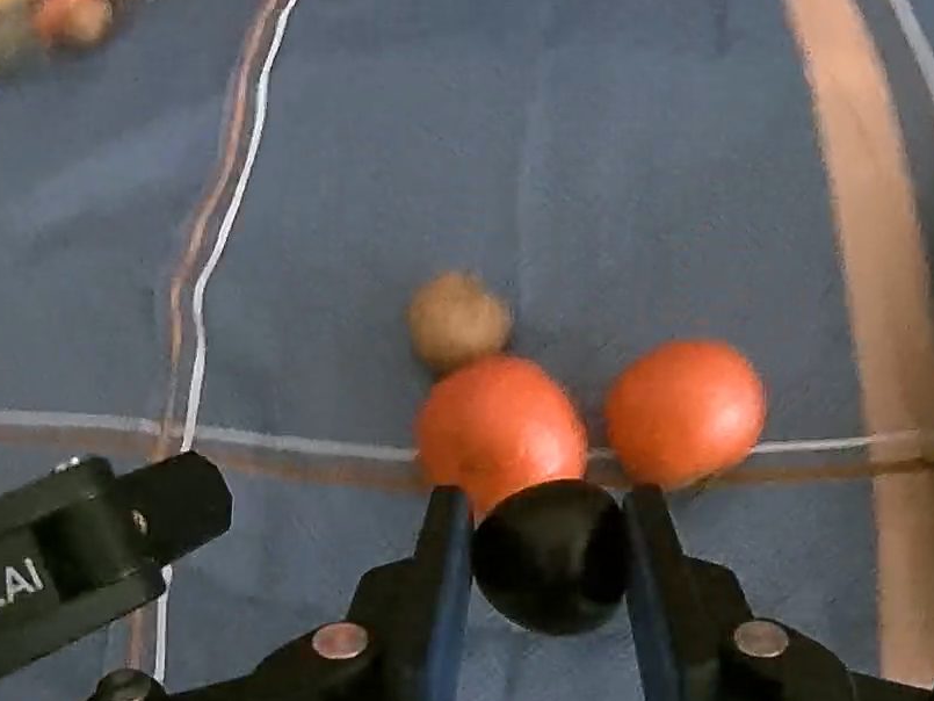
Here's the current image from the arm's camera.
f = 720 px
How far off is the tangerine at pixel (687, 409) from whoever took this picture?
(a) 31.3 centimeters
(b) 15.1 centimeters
(b) 15.1 centimeters

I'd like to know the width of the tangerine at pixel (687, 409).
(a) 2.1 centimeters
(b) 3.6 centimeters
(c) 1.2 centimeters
(b) 3.6 centimeters

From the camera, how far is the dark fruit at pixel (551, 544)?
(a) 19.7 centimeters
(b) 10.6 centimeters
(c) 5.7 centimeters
(b) 10.6 centimeters

